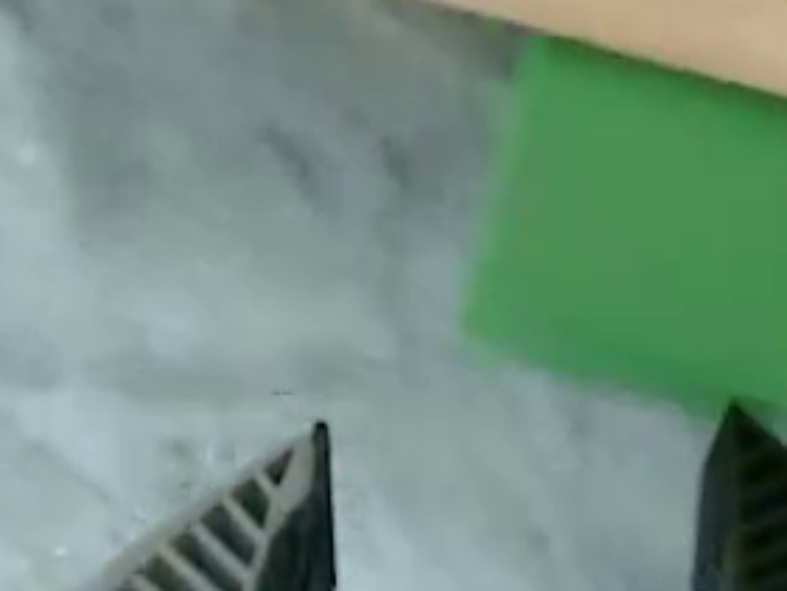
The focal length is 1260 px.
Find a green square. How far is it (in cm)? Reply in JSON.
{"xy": [659, 225], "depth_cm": 12.7}
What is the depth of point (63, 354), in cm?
14.9
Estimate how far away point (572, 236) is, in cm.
12.8
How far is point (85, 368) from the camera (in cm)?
14.9
